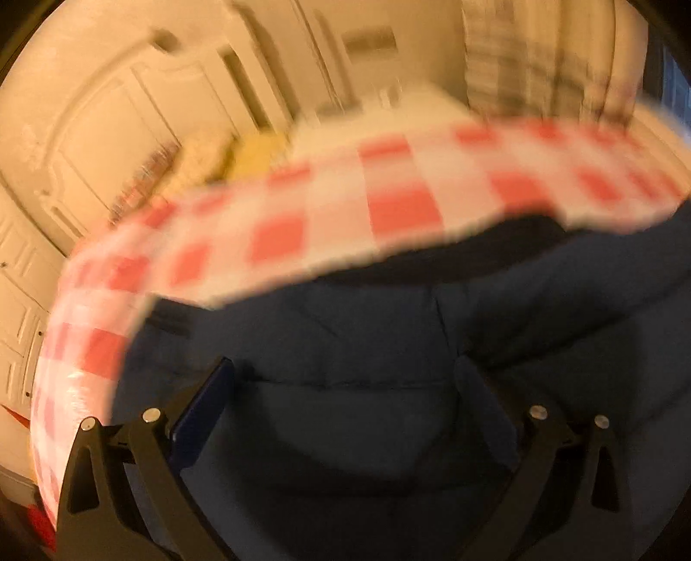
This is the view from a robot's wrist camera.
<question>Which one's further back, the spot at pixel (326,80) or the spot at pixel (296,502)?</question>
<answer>spot at pixel (326,80)</answer>
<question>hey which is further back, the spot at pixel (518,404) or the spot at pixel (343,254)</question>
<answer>spot at pixel (343,254)</answer>
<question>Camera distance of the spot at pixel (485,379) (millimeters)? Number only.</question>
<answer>84</answer>
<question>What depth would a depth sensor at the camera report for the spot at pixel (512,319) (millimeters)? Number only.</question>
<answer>107</answer>
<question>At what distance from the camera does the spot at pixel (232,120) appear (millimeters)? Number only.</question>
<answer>751</answer>
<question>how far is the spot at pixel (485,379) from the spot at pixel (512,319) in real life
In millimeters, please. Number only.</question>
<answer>41</answer>
